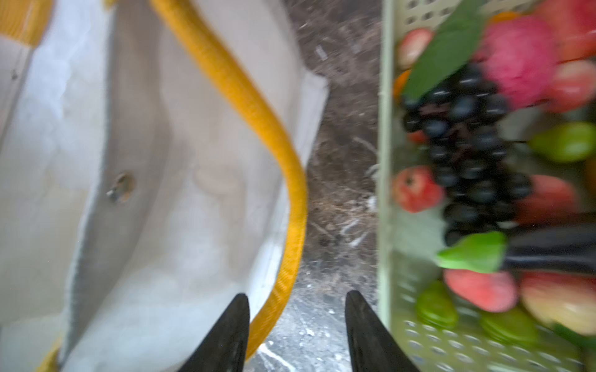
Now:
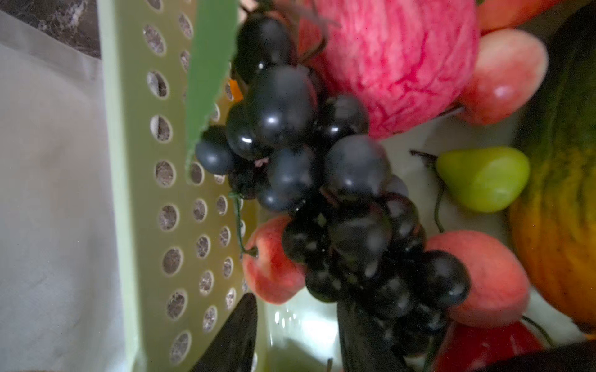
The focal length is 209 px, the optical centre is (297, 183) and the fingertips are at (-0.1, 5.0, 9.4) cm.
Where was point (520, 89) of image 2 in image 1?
[584, 88]
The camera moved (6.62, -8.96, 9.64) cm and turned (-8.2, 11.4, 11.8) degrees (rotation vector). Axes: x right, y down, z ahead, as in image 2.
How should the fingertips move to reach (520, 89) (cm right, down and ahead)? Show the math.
In image 1: (584, 88)
Lens distortion: small, but non-square pixels can throw off triangulation
Depth ~ 8.5 cm
Right of the camera ~ 9.1 cm
Down from the camera ~ -3.6 cm
From the fingertips = (right, down, depth) - fingertips = (9.1, -3.6, 8.5) - (-0.1, 5.0, 9.4) = (9.2, -8.6, -0.9) cm
Would closing now pinch that exact spot? no
